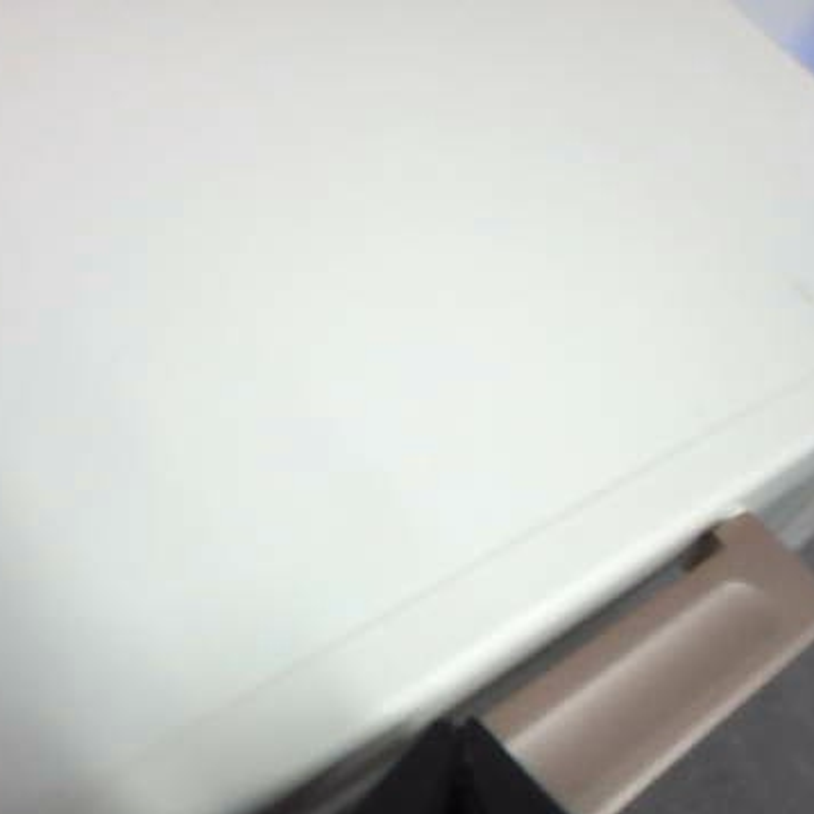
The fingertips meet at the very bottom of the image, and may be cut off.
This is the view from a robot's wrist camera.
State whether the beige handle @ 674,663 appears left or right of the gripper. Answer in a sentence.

Aligning the TCP with the beige handle @ 674,663 requires a shift to the right.

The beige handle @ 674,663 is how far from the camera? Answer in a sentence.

The camera is separated from the beige handle @ 674,663 by 16.7 cm.

